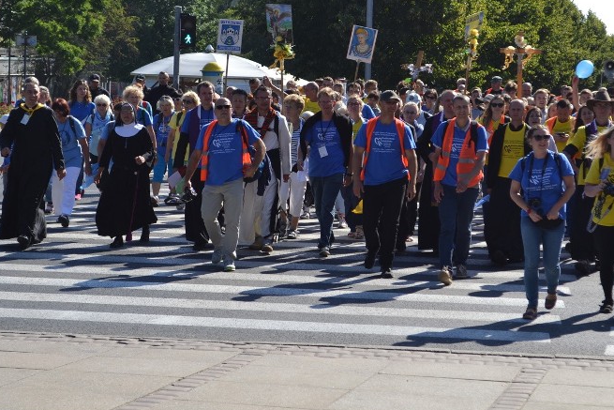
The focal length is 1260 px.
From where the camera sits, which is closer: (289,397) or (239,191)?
(289,397)

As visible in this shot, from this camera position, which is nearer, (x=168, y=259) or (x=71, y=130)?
(x=168, y=259)

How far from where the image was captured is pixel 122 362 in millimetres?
8083

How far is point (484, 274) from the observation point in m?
13.0

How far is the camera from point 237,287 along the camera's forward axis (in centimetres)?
1167

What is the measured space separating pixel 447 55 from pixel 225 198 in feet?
128

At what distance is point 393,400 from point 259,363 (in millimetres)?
1316

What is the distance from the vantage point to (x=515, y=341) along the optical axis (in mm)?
9291

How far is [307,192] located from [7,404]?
40.7ft

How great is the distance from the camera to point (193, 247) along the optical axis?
14.4 m

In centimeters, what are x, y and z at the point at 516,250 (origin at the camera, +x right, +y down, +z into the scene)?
(227, 49, 1365)

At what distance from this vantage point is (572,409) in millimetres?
6843

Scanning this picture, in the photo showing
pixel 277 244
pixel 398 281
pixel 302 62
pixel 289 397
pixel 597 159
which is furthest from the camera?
pixel 302 62

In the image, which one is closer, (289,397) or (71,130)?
(289,397)

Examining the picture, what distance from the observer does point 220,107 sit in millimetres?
12377

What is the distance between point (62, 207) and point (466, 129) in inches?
253

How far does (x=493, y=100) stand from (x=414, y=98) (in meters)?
3.81

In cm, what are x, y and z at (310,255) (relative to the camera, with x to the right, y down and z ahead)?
(4, 56, 1404)

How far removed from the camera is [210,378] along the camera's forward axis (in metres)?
7.58

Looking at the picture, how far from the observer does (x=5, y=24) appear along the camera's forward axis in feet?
236

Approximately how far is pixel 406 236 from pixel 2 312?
224 inches

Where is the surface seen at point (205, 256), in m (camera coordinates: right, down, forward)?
(-1.11, 0.56, 13.78)

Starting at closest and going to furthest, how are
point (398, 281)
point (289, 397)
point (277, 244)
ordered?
1. point (289, 397)
2. point (398, 281)
3. point (277, 244)
